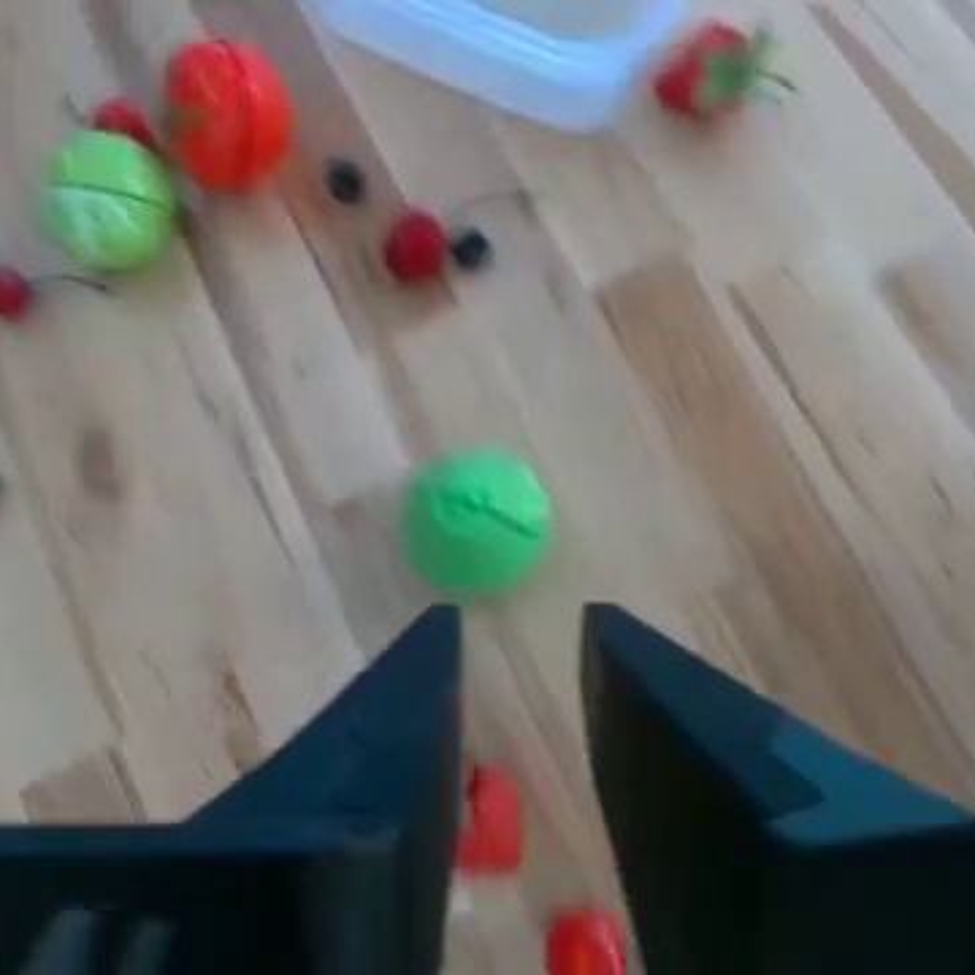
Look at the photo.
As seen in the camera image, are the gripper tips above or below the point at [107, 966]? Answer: above
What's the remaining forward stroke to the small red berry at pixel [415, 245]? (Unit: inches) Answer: around 9.6 in
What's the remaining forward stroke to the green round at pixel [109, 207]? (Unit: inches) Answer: around 9.7 in
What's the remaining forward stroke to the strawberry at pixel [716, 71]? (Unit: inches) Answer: around 10.3 in
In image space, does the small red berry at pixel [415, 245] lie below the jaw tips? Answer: no
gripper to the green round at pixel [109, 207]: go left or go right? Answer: left
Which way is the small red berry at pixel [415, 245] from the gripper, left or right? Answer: left
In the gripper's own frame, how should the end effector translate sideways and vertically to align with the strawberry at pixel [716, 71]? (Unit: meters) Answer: right: 0.090 m, up: 0.087 m
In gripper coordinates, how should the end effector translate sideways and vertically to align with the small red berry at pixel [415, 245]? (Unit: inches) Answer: left: 0.9 in, up: 1.0 in
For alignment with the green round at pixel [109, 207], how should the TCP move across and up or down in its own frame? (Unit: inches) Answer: left: 5.4 in, up: 1.6 in
